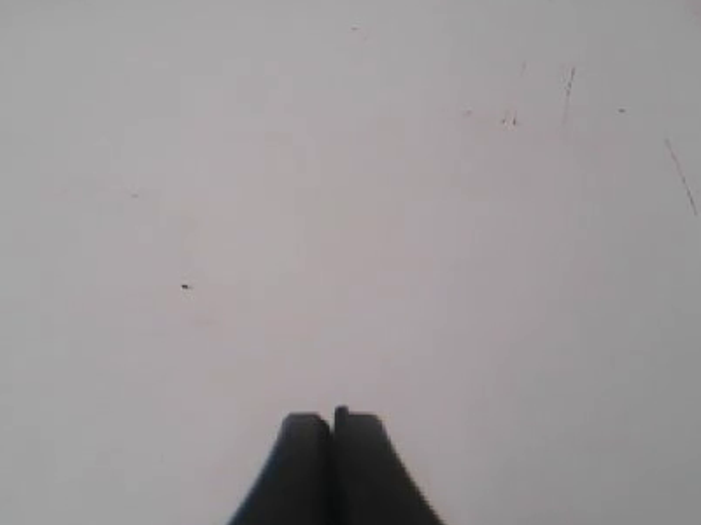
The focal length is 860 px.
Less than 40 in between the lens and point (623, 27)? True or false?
true

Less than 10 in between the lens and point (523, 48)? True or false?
false

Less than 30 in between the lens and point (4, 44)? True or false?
true

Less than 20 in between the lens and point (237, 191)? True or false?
true

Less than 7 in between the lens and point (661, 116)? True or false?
false

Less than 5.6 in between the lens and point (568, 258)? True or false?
false

